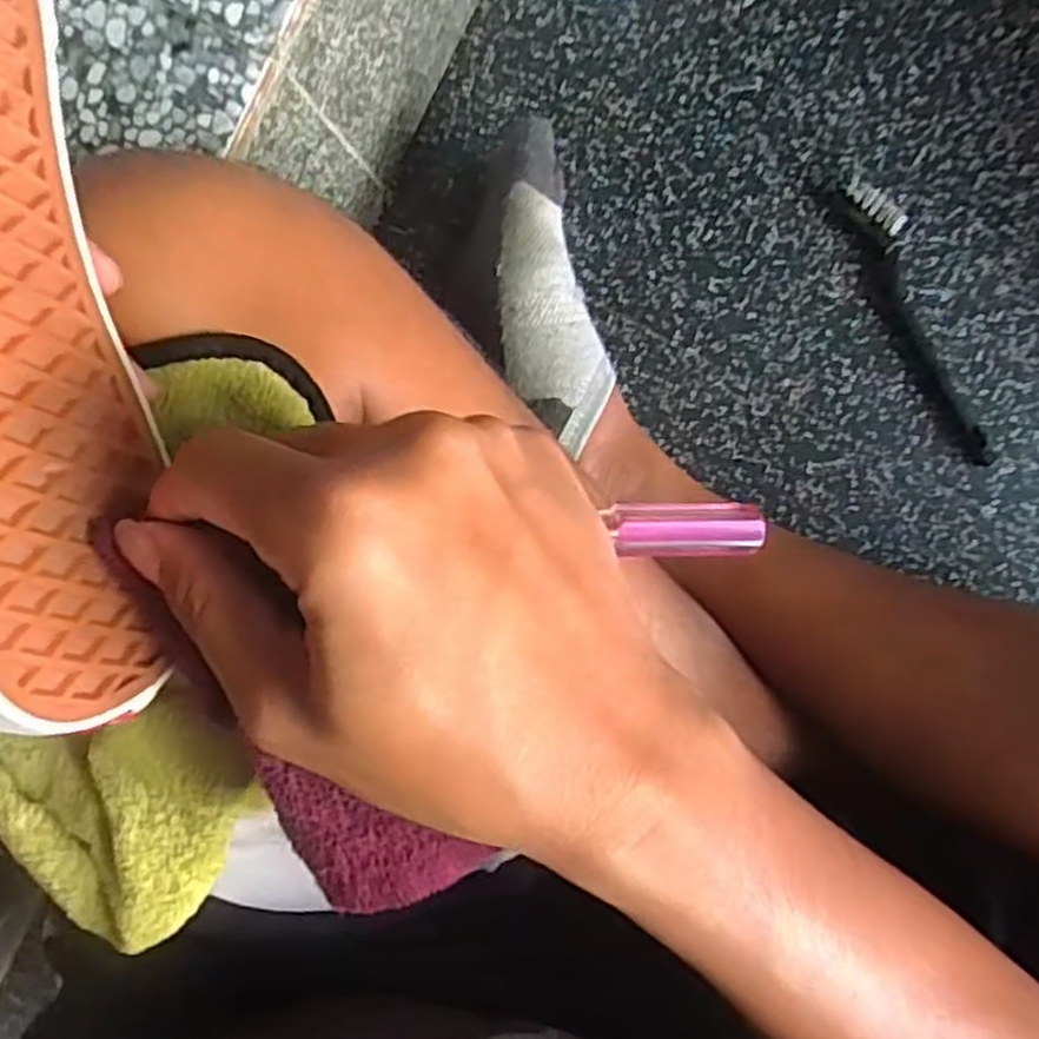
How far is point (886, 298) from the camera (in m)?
0.480
